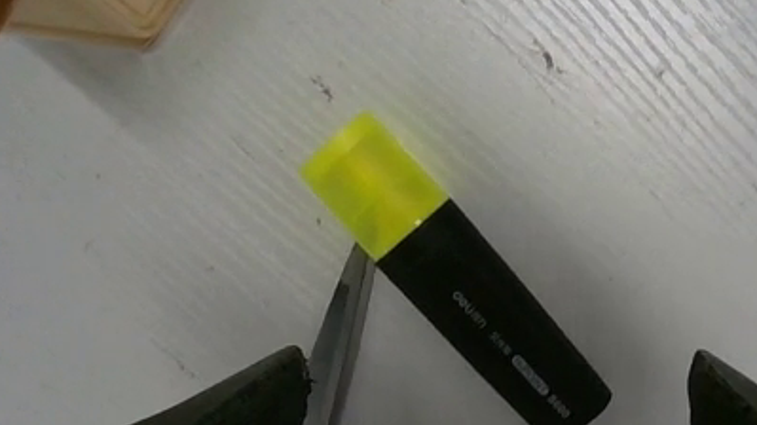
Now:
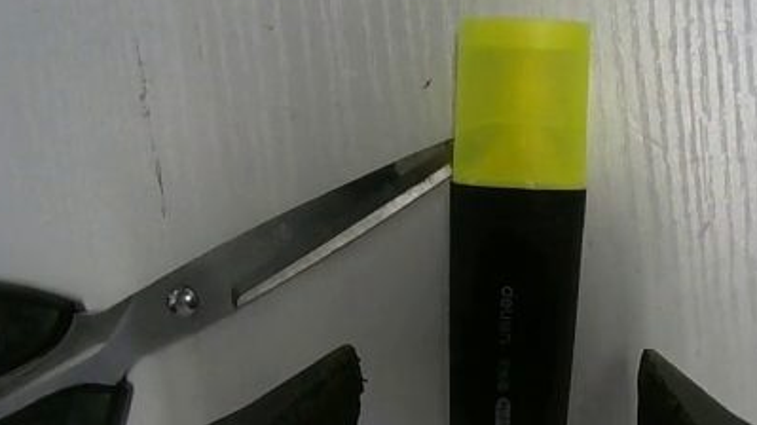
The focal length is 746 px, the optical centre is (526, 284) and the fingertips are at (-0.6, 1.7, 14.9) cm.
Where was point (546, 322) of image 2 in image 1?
[498, 293]
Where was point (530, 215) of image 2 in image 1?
[431, 241]
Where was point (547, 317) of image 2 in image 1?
[496, 290]
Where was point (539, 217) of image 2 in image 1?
[437, 237]
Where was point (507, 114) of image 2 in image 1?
[367, 198]
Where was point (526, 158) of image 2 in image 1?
[399, 210]
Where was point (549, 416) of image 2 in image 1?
[552, 345]
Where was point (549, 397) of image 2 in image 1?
[542, 334]
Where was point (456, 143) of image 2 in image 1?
[356, 238]
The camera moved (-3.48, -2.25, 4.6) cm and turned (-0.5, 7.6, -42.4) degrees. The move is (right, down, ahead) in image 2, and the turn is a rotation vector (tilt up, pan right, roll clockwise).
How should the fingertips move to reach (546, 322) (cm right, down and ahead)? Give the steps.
Same point in image 1: (498, 293)
Lens distortion: small
Without the rotation = (498, 293) rotated by (0.5, -7.6, 42.4) degrees = (410, 230)
Shift in x = 410 - 546 = -136 px
Pixels from centre = 410 - 526 = -116 px
Depth = (focal length × move right - pixels from centre × move ahead) / shift = (746 × (-3.48) - (-116) × 4.6) / (-136) = (-2596.08 - (-533.6)) / (-136) = -2062.48 / (-136) = 15.2 cm
Right of the camera = (x - centre x) × depth / focal length = (546 - 526) × 15.2 / 746 = 0.4 cm
Down from the camera = (y - centre y) × depth / focal length = (322 - 284) × 15.2 / 746 = 0.8 cm
From the fingertips = (right, down, depth) - fingertips = (0.4, 0.8, 15.2) - (-0.6, 1.7, 14.9) = (1.0, -0.9, 0.3) cm
Would the fingertips close on that exact spot? maybe
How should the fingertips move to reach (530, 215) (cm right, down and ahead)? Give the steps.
Same point in image 1: (431, 241)
Lens distortion: small
Without the rotation = (431, 241) rotated by (0.5, -7.6, 42.4) degrees = (395, 145)
Shift in x = 395 - 530 = -135 px
Pixels from centre = 395 - 526 = -131 px
Depth = (focal length × move right - pixels from centre × move ahead) / shift = (746 × (-3.48) - (-131) × 4.6) / (-135) = (-2596.08 - (-602.6)) / (-135) = -1993.48 / (-135) = 14.8 cm
Right of the camera = (x - centre x) × depth / focal length = (530 - 526) × 14.8 / 746 = 0.1 cm
Down from the camera = (y - centre y) × depth / focal length = (215 - 284) × 14.8 / 746 = -1.4 cm
From the fingertips = (right, down, depth) - fingertips = (0.1, -1.4, 14.8) - (-0.6, 1.7, 14.9) = (0.7, -3.1, -0.1) cm
Would the fingertips close on that exact spot? no
